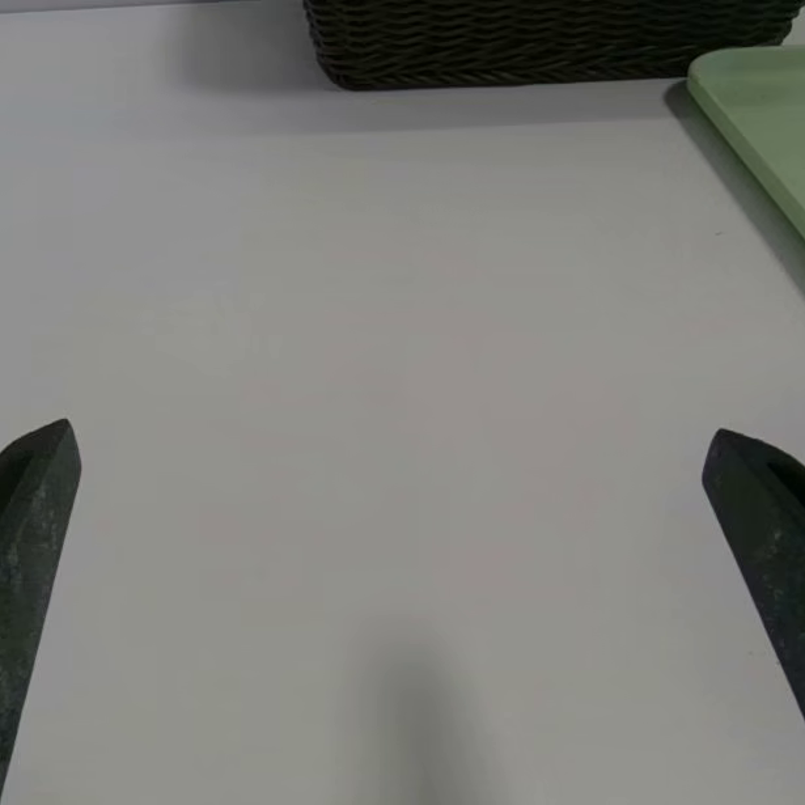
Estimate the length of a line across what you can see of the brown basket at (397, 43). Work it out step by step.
True size: about 22.2 cm
Opposite edges: (314, 44), (758, 44)
Size in the image = 758 - 314 = 444 px
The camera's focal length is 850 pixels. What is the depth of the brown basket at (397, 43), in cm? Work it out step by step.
Distance = focal length * true size / size in the image = 850 * 22.2 / 444 = 42.5 cm
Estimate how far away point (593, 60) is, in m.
0.42
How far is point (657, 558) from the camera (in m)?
0.21
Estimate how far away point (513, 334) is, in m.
0.28
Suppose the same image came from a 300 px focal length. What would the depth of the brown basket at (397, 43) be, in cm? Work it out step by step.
Distance = focal length * true size / size in the image = 300 * 22.2 / 444 = 15.0 cm
